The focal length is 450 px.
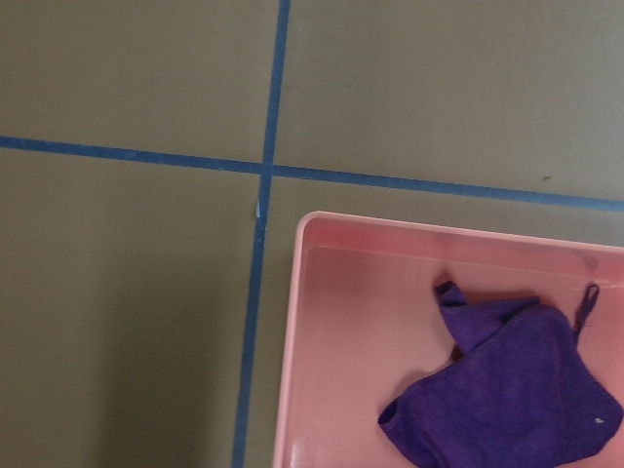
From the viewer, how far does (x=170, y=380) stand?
0.375m

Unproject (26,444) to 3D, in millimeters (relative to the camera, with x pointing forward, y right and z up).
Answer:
(361, -231, -171)

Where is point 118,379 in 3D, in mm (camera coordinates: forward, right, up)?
(373, -161, -122)

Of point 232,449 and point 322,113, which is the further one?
point 322,113

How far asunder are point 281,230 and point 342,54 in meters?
0.178

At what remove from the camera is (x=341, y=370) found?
38.4 cm

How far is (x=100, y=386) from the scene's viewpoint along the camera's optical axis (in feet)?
1.218

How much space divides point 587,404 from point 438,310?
144 mm

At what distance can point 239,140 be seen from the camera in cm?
40.7

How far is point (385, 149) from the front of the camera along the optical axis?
0.416 metres

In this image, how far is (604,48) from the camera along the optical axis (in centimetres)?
44.5

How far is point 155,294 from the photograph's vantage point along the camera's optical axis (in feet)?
1.260

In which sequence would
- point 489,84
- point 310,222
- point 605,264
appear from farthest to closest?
1. point 489,84
2. point 605,264
3. point 310,222

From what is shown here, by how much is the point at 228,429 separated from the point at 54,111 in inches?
12.42

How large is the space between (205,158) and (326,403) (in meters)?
0.237

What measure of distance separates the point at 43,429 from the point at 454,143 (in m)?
0.430

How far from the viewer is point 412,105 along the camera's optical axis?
423 millimetres

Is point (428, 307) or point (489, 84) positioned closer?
point (428, 307)

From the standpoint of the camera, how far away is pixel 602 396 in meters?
0.383

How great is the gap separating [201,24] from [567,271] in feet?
1.326

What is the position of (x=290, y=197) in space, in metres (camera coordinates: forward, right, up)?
(0.404, -0.021, 0.031)

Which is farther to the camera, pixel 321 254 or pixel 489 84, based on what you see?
pixel 489 84

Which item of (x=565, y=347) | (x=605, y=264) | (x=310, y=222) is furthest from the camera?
(x=565, y=347)
